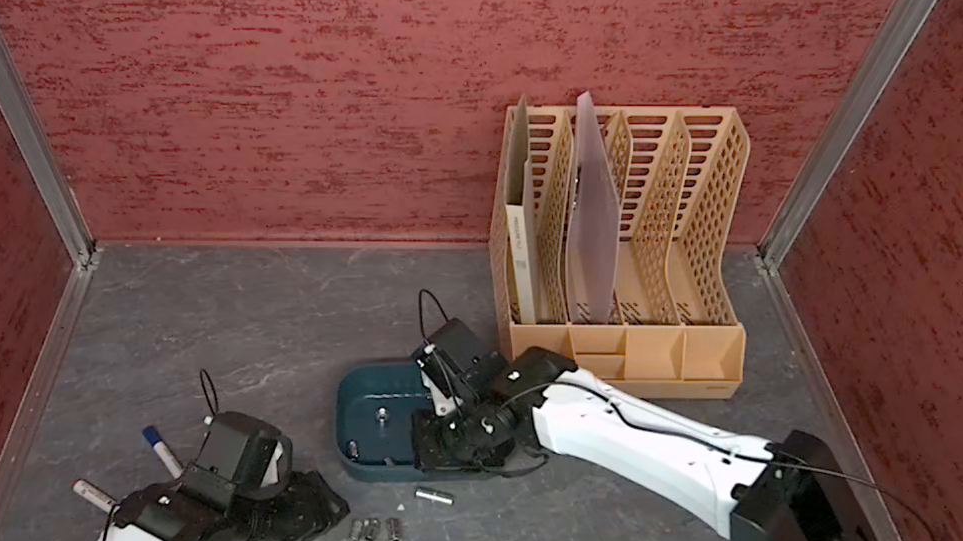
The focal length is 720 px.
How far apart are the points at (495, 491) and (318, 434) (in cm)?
25.4
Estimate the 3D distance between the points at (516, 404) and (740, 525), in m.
0.199
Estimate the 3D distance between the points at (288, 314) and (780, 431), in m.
0.740
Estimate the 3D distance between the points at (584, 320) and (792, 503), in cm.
60.9
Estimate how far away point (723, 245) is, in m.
1.065
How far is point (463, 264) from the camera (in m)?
1.215
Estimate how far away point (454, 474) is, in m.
0.771
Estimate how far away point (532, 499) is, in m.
0.947
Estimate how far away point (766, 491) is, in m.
0.479
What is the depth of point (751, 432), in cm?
101.4
